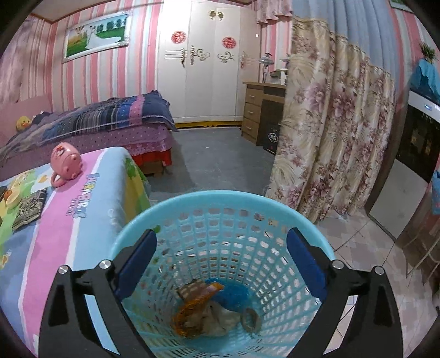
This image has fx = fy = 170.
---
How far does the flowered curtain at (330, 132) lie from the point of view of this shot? Roughly 52.0 centimeters.
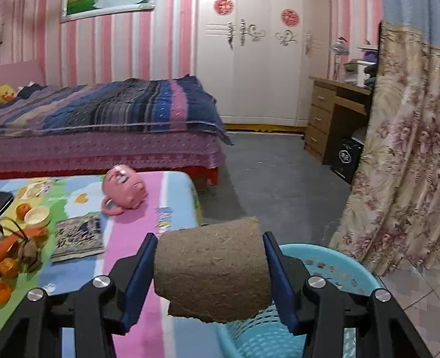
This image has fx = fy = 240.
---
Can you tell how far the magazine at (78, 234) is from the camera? Roughly 35.5 centimeters.
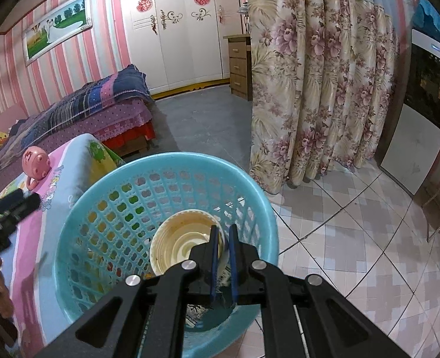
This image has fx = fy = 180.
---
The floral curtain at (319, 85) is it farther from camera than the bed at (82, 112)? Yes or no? No.
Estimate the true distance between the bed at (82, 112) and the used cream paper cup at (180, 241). Roughly 113.0 centimeters.
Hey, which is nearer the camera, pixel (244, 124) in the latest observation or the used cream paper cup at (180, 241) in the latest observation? The used cream paper cup at (180, 241) in the latest observation.
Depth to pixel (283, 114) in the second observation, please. Roughly 264.4 centimeters.
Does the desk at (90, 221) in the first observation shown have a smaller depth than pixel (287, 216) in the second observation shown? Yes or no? Yes.
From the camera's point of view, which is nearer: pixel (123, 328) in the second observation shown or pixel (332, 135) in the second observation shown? Pixel (123, 328) in the second observation shown.
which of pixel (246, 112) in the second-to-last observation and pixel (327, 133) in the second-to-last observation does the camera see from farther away Pixel (246, 112) in the second-to-last observation.
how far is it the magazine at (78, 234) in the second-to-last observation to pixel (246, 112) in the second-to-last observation Roughly 244.6 centimeters.
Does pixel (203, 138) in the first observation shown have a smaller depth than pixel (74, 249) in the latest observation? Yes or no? No.
